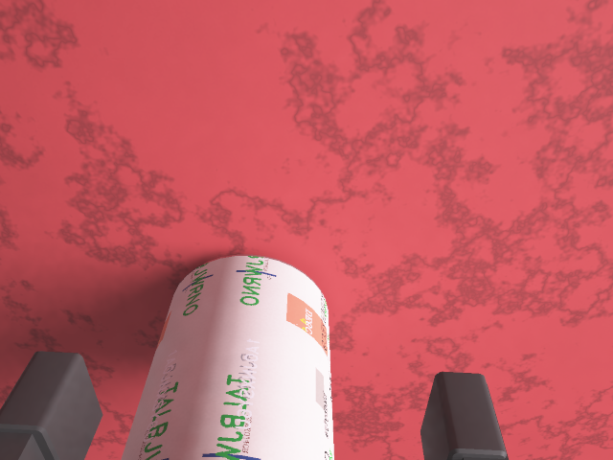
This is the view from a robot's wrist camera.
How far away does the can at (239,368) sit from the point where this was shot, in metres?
0.15 m.
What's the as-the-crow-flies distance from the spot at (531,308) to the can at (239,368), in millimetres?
135 mm.
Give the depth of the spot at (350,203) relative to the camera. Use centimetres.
19 cm.
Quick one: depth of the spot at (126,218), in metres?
0.20 m.
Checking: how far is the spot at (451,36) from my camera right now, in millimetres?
157 mm.
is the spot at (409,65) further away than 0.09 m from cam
Yes.
